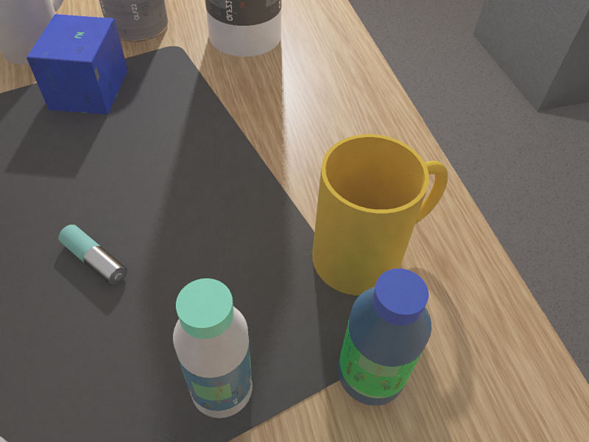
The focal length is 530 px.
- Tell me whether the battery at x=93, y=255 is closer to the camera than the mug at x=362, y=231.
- Nope.
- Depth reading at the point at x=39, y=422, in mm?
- 363 millimeters.
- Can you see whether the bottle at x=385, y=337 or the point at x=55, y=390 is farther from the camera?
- The point at x=55, y=390.
